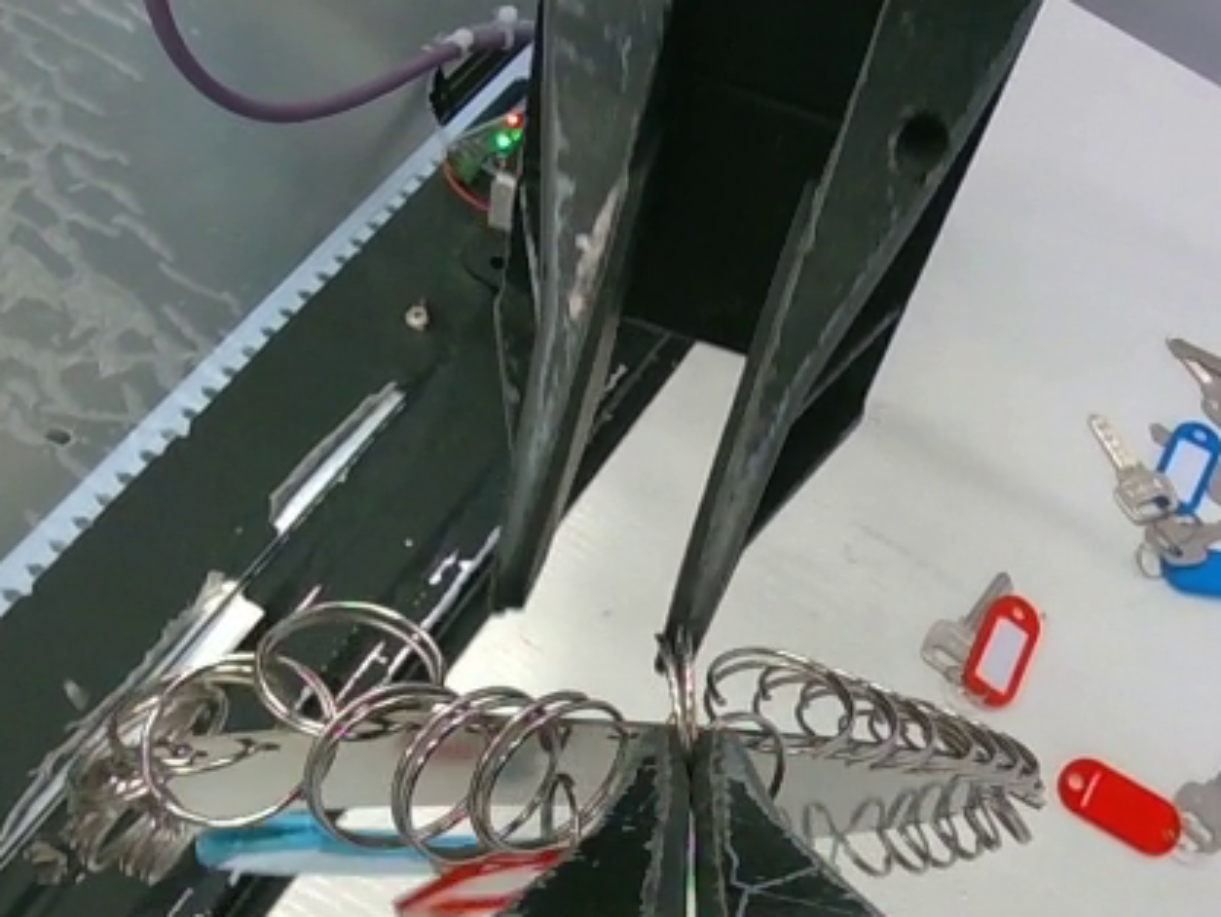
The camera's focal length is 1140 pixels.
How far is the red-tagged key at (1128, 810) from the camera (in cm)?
41.4
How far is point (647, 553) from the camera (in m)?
0.424
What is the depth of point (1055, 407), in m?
0.488
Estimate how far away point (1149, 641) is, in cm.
45.0
